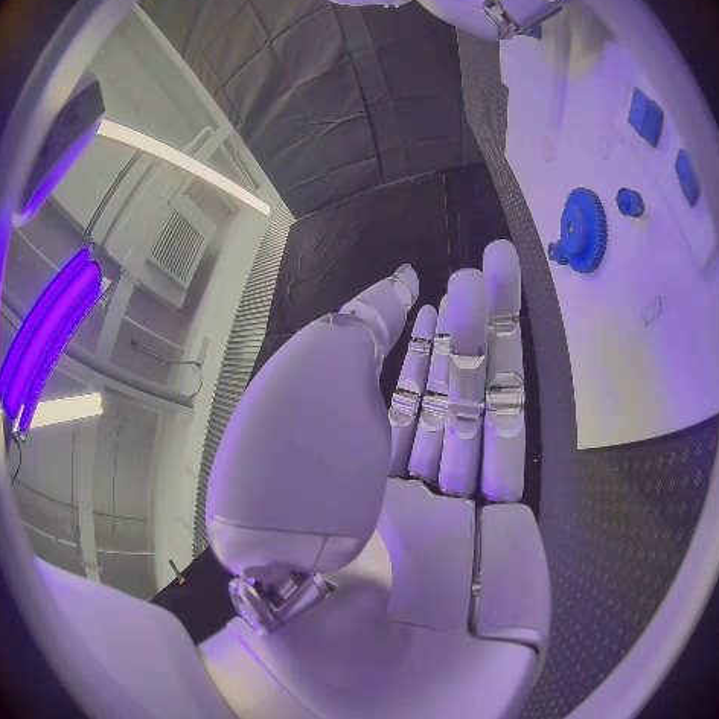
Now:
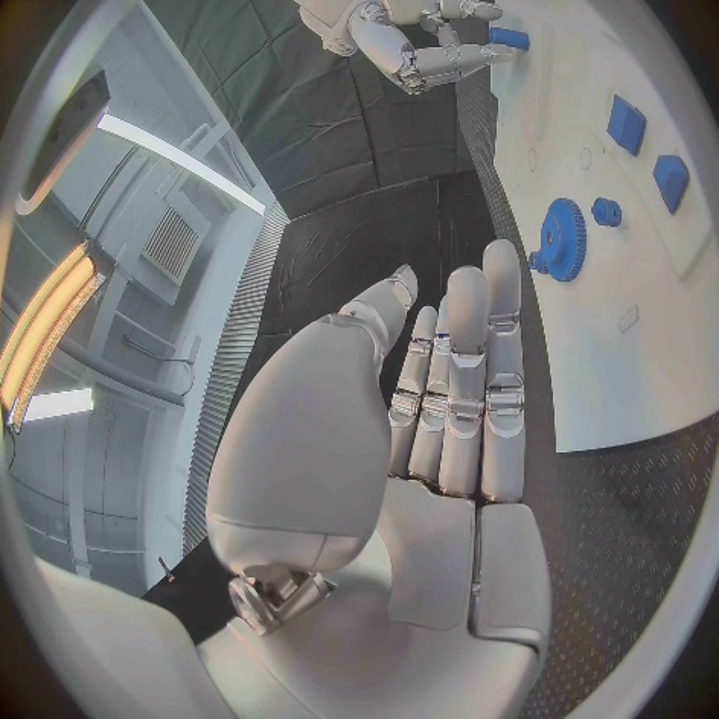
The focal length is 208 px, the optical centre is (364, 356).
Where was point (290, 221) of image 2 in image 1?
[295, 221]
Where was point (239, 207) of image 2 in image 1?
[244, 209]
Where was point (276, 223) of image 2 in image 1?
[281, 223]
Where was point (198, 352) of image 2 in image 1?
[207, 354]
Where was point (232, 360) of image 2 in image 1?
[240, 361]
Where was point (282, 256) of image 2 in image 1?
[289, 256]
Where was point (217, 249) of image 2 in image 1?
[223, 250]
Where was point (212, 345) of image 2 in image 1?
[220, 346]
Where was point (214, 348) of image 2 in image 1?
[222, 349]
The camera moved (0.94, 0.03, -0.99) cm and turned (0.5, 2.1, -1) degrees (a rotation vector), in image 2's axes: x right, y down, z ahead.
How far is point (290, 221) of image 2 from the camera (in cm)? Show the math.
In image 1: (295, 221)
Lens distortion: too large to triangulate
Depth ~ 165.2 cm
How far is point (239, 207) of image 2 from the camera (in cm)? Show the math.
In image 1: (244, 209)
Lens distortion: too large to triangulate
Depth ~ 214.4 cm
